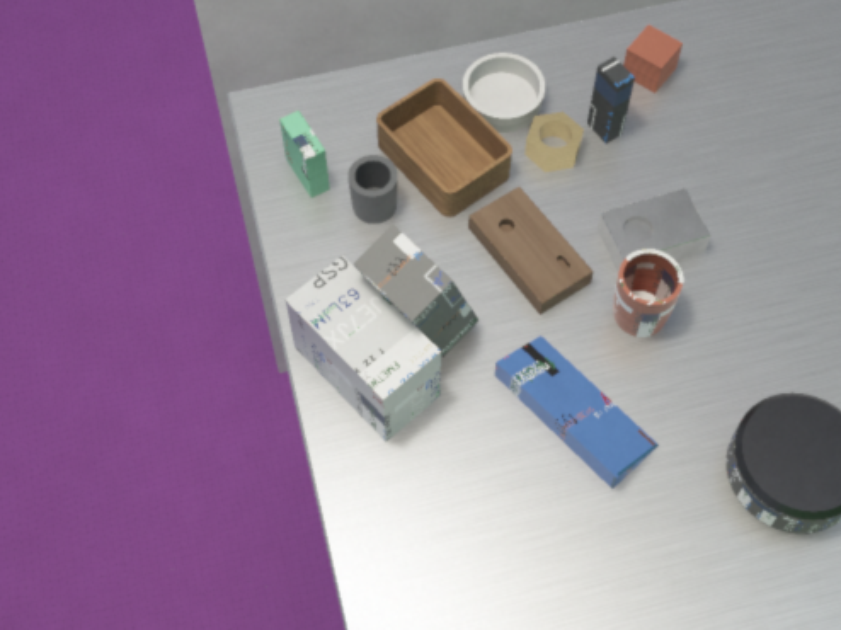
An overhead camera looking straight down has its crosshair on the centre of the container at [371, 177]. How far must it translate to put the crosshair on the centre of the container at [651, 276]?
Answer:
About 20.9 centimetres.
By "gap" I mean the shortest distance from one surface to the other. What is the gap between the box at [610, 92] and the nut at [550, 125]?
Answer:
About 1.6 centimetres.
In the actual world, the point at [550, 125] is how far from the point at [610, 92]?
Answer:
About 5.8 centimetres.
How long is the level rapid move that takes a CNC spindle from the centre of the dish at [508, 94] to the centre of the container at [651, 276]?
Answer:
About 20.7 centimetres.
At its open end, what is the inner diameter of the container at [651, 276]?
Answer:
About 3.7 centimetres.
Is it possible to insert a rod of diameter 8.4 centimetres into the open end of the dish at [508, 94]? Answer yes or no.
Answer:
No.
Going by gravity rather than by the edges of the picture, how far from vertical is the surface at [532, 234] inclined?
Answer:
About 90°.
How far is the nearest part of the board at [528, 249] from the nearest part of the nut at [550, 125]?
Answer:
About 3.2 centimetres.
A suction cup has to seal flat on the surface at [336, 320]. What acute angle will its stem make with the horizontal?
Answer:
About 90°.
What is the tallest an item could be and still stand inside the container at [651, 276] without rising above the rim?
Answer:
About 4.9 centimetres.
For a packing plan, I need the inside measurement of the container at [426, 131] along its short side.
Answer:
About 5.8 centimetres.
